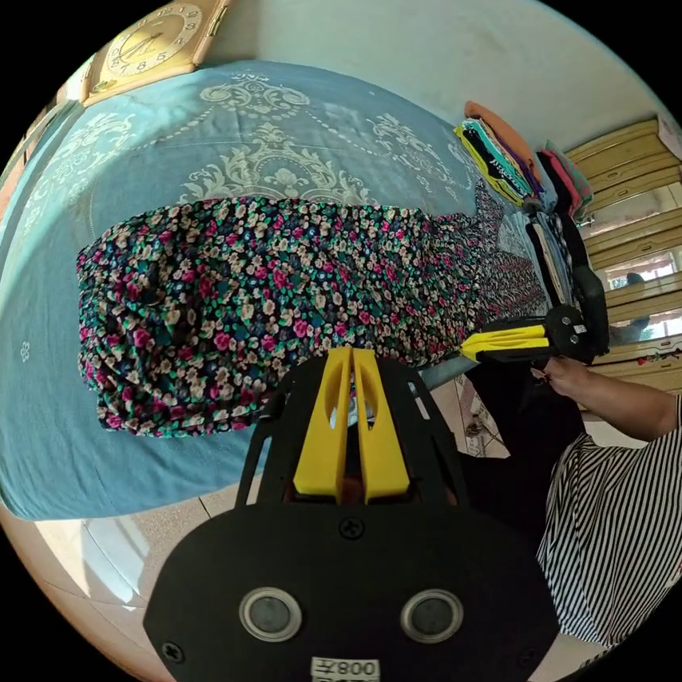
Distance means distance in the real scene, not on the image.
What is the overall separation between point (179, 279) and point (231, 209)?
109mm

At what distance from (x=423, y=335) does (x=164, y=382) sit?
1.094 ft

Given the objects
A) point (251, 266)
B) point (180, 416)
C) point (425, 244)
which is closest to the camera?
point (180, 416)

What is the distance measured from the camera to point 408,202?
406 millimetres

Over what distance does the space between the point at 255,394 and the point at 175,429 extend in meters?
0.091

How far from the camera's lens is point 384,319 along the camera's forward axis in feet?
0.987

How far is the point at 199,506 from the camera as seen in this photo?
584mm

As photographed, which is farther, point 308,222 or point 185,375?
point 308,222

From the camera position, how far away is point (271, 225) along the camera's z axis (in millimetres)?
253

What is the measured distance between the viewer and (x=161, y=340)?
17.0cm

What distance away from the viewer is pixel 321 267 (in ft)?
0.906

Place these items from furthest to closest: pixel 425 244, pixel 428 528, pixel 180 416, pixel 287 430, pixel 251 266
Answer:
pixel 425 244, pixel 251 266, pixel 180 416, pixel 287 430, pixel 428 528

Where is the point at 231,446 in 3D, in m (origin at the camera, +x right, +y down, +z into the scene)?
(-0.115, 0.106, 0.202)

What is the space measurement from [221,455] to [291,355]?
13.3cm

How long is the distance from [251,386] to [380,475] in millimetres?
187

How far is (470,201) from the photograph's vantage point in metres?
0.525

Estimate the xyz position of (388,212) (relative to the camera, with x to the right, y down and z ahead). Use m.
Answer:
(0.072, -0.204, 0.320)

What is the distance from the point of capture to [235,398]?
0.676ft

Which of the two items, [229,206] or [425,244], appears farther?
[425,244]

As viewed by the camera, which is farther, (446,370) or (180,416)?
(446,370)

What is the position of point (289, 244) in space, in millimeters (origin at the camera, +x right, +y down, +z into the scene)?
(-65, -120, 264)

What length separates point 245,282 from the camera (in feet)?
0.774

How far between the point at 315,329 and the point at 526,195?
115.5 cm
